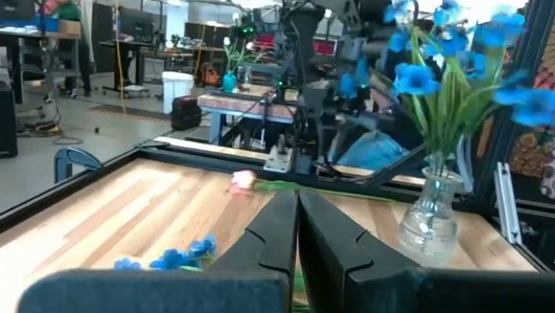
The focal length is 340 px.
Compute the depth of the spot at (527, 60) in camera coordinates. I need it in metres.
0.602m
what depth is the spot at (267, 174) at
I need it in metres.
0.718m
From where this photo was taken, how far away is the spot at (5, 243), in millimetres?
405mm
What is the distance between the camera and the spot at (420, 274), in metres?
0.039m
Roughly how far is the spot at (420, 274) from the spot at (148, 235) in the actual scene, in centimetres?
47.7cm
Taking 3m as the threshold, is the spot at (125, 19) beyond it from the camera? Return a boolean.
true
